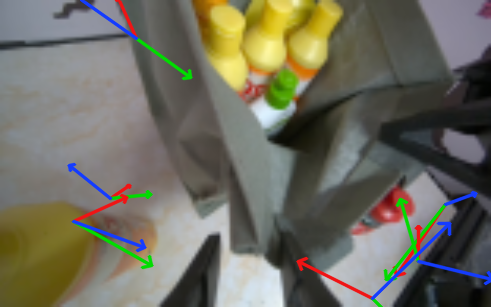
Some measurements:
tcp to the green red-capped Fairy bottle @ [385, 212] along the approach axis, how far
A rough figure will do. 5cm.
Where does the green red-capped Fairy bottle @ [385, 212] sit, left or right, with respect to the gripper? Right.
